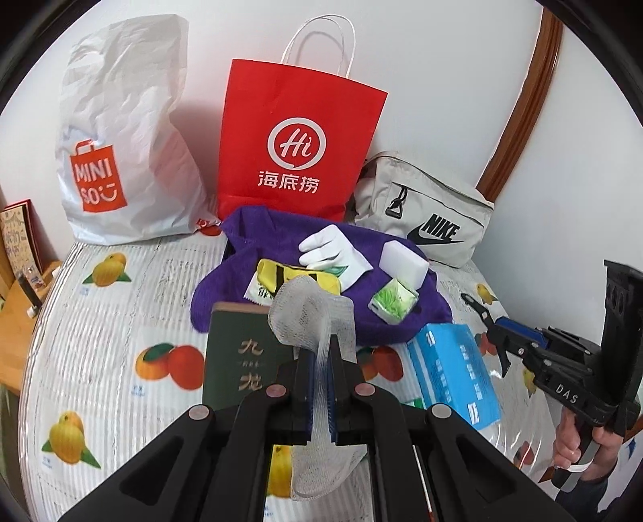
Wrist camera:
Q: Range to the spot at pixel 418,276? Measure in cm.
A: 36.7 centimeters
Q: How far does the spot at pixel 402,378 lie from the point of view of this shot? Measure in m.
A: 0.292 meters
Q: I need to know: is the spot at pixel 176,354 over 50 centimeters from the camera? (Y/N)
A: N
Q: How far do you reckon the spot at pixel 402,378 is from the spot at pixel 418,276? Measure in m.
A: 0.161 meters
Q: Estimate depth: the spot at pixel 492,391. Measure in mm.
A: 236 millimeters
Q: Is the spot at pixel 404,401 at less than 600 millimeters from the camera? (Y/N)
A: Y
